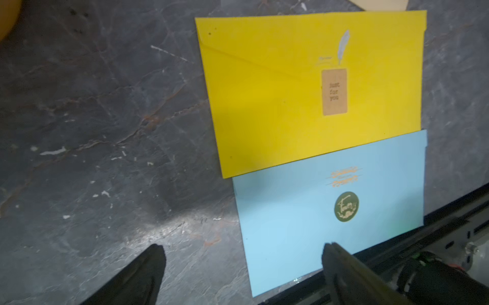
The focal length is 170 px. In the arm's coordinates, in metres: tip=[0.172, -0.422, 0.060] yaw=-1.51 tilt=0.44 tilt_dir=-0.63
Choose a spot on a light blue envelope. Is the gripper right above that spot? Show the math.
Light blue envelope: pixel (347, 197)
Where the gripper would land: (225, 209)
Gap right in the image: about 0.125 m
Gap up in the image: about -0.004 m
Image right, in the arm's axes = (cos(yaw), sin(yaw)) = (cos(-1.51), sin(-1.51)) = (0.061, -0.998)
Image up, in the arm's axes = (-sin(yaw), cos(yaw)) = (0.998, 0.061)
Move = gap right * image right + gap up * image up = 0.125 * (0.061, -0.998) + (-0.004) * (0.998, 0.061) = (0.004, -0.125) m
New position = tip + move = (0.172, -0.422) + (0.004, -0.125) = (0.176, -0.547) m
Distance to move = sqrt(0.004^2 + (-0.125)^2) = 0.125 m
Lined up (within 0.02 m)? 0.125 >= 0.02, so no
